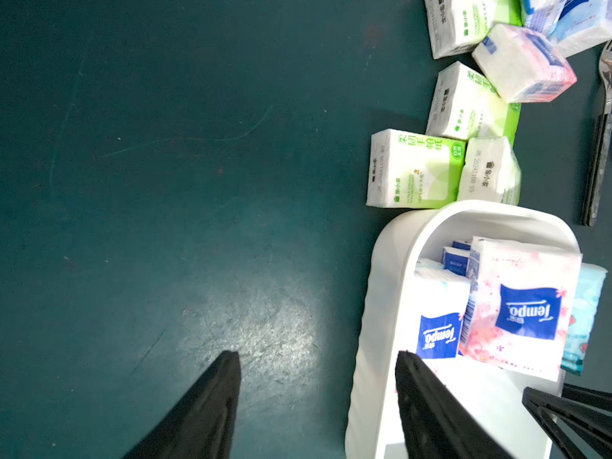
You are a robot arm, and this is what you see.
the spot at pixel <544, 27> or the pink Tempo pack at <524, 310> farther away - The spot at pixel <544, 27>
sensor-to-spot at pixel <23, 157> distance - 15.0 centimeters
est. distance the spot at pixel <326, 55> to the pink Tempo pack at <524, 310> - 21.3 centimeters
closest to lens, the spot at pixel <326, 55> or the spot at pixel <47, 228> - The spot at pixel <47, 228>
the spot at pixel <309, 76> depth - 18.3 centimeters
